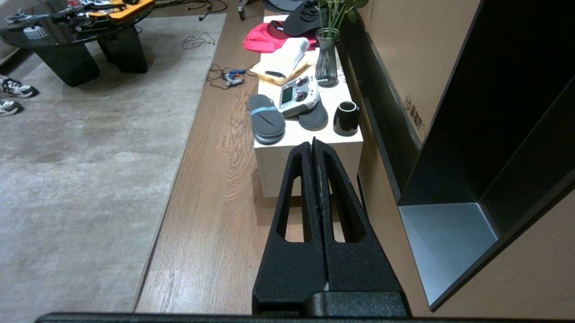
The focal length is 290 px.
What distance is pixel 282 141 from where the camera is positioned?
1.018 meters

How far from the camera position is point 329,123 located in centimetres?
107.3

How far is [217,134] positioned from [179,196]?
1.459 ft

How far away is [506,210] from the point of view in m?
0.755

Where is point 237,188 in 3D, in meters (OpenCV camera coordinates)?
(-0.233, 0.148, 1.401)

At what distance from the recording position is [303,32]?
1489mm

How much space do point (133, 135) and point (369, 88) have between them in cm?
136.3

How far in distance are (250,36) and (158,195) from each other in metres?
0.938

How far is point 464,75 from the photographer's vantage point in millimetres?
575

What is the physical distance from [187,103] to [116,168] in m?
0.614

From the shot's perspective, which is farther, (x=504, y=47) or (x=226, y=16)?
(x=226, y=16)

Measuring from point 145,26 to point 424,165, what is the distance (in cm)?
295.4

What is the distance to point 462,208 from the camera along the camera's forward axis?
81.8 centimetres

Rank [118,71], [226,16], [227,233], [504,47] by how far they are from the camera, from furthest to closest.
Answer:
[226,16] → [118,71] → [227,233] → [504,47]

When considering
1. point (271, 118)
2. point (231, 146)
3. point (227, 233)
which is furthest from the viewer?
point (231, 146)

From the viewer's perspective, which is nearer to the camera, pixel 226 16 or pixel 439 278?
pixel 439 278

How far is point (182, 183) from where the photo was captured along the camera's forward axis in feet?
4.729

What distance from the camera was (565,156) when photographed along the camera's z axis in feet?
1.928

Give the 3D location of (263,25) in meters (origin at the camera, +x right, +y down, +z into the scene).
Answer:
(-0.126, -0.742, 1.624)

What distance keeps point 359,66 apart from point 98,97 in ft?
5.825

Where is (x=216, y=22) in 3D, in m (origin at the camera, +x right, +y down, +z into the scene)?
(-0.656, -1.287, 2.763)

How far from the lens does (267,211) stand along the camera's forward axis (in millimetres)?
1298
